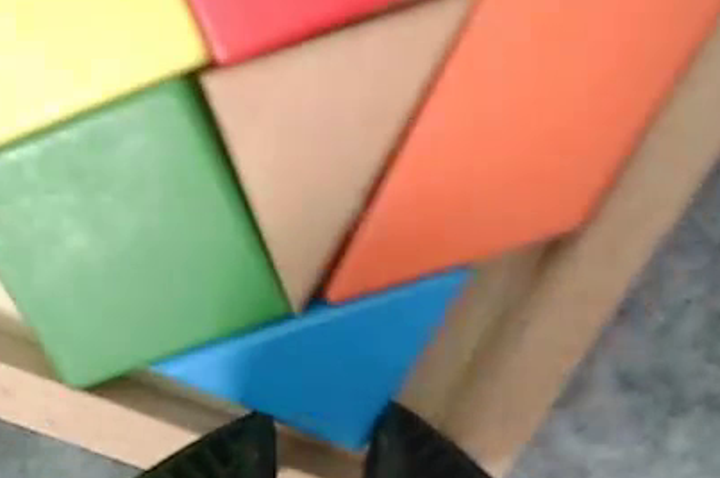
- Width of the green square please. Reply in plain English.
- Width-wise, the green square comes in at 3.7 centimeters.
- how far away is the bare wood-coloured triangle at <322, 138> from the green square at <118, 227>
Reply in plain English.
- The estimated distance from the bare wood-coloured triangle at <322, 138> to the green square is 3.1 centimeters.
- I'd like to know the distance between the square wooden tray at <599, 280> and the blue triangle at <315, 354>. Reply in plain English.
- distance from the square wooden tray to the blue triangle at <315, 354> is roughly 4.2 centimeters
